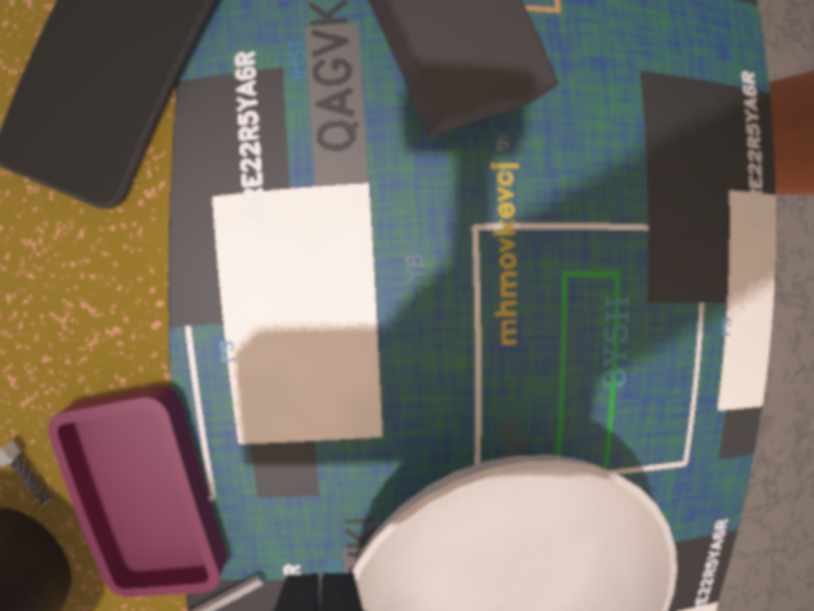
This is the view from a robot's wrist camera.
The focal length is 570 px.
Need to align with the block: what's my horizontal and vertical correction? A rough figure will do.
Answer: right 4 centimeters and up 16 centimeters
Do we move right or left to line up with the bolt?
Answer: left
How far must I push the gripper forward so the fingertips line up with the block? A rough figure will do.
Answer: 5 centimeters
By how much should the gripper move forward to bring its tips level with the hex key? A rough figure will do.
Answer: 9 centimeters
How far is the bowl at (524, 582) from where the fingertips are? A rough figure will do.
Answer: 15 centimeters
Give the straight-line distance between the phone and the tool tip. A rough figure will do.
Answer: 20 centimeters
